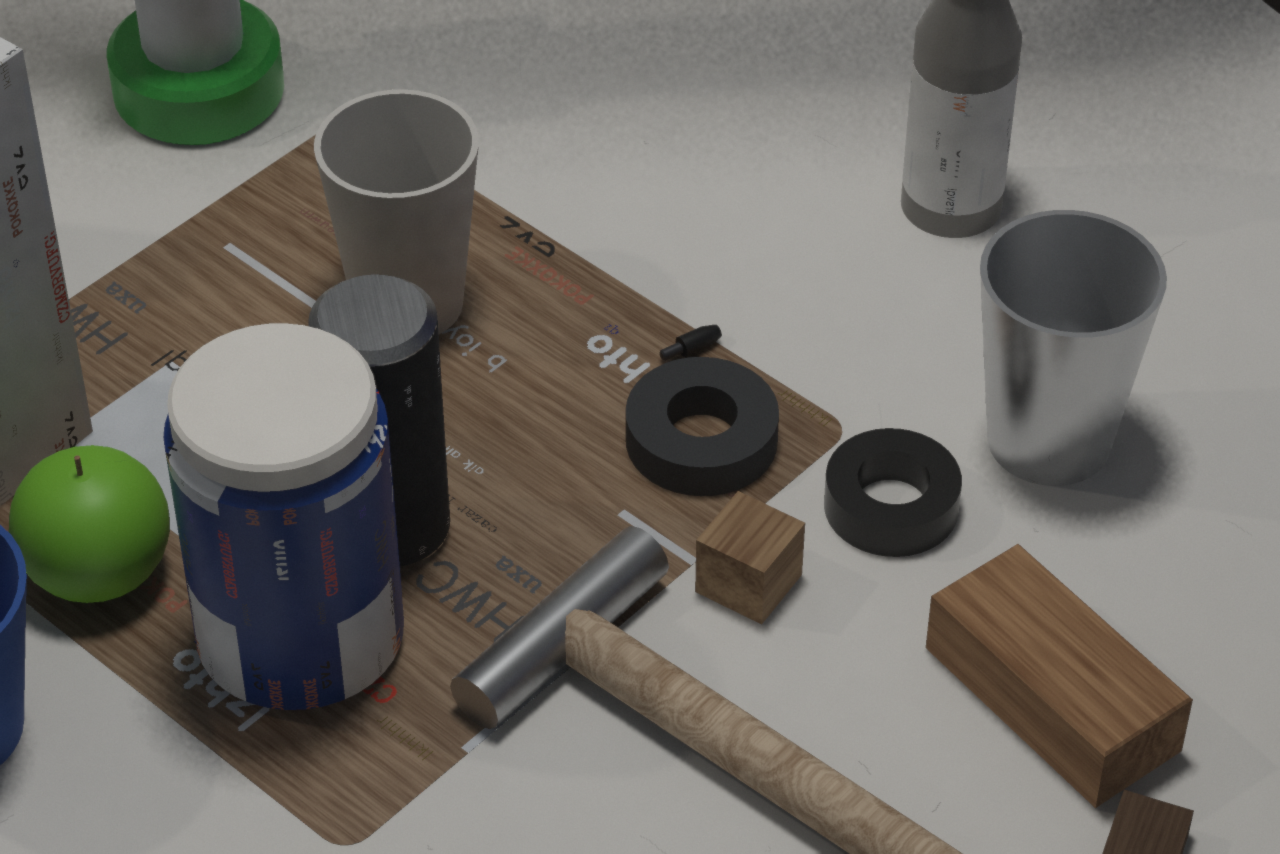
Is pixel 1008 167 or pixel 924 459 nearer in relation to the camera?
pixel 924 459

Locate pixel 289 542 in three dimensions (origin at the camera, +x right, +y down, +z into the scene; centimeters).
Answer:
(-13.8, 4.5, 119.8)

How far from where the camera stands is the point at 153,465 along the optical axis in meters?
1.38

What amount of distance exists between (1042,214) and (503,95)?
0.34 meters

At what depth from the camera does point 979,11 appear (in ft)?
4.58

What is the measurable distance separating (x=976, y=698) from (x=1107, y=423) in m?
0.14

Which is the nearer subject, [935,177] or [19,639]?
[19,639]

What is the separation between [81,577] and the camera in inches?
50.57

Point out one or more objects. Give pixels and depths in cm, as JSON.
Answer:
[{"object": "block", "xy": [1058, 674], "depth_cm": 124.9}]

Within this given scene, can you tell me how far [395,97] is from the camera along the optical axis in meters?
1.40

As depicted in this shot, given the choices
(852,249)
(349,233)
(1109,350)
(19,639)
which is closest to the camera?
(19,639)

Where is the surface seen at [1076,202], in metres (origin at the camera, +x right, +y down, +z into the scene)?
(0.215, -0.110, 1.502)

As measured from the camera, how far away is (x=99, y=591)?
1293 mm

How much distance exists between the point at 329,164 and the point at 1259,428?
442 millimetres

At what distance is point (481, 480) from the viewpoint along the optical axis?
1.37 meters

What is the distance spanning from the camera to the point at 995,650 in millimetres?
1257

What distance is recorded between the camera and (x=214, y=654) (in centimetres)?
126.7

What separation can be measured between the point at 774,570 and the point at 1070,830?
0.17 metres
